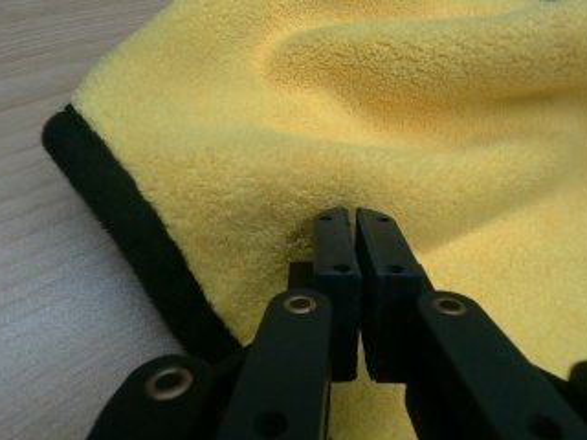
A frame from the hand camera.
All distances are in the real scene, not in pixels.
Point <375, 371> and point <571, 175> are 10.7 cm apart.
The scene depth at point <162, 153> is 9.3 cm.
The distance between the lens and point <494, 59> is 11.6 cm.
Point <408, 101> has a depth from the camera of 12.0 cm.
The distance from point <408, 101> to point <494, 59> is 2.8 cm.
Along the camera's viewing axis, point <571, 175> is 13.2 cm out.
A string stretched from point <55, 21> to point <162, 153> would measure 8.7 cm.
